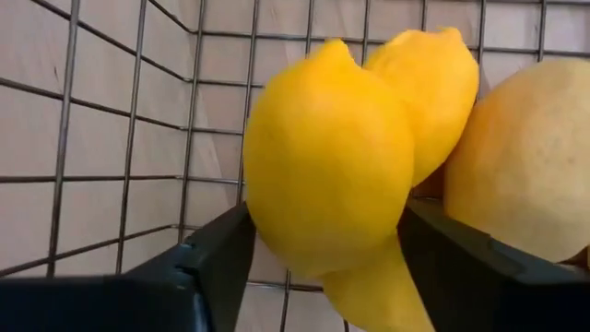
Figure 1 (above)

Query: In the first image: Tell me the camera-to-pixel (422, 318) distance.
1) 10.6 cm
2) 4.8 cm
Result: 1) 10.6 cm
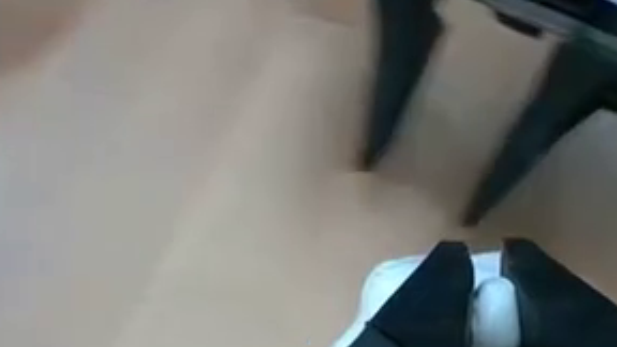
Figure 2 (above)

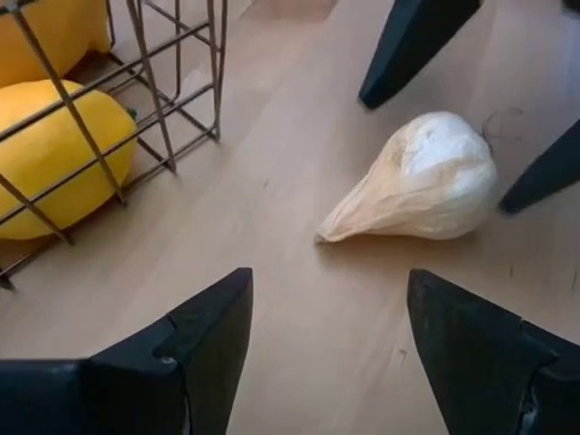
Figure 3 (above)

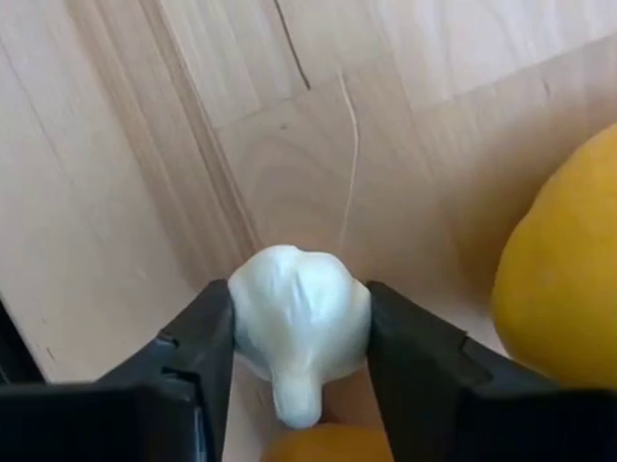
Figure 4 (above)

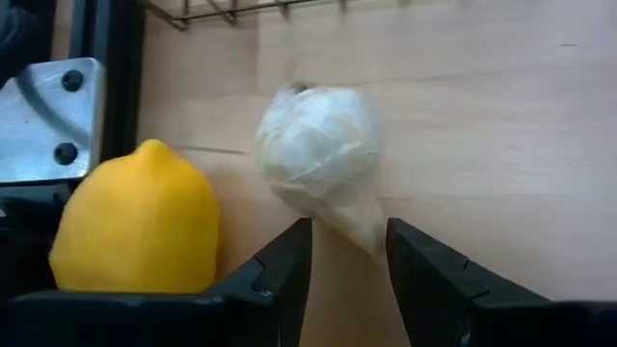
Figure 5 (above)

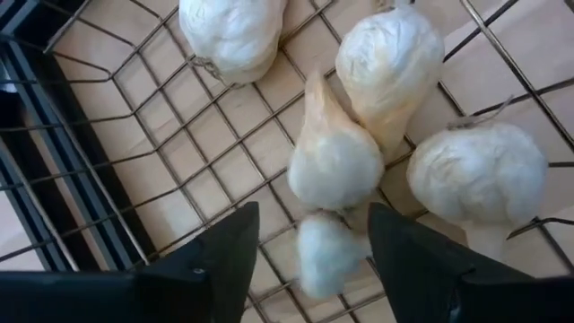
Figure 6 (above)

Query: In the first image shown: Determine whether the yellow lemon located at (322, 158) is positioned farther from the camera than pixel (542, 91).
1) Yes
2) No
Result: 2) No
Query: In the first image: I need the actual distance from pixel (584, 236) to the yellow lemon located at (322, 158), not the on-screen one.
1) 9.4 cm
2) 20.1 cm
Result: 1) 9.4 cm
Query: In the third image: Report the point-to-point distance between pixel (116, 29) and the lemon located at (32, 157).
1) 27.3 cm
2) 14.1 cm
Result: 2) 14.1 cm
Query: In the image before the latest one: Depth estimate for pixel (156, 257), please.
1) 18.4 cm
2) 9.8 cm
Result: 2) 9.8 cm
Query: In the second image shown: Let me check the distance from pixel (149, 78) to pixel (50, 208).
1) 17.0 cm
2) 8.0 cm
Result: 2) 8.0 cm
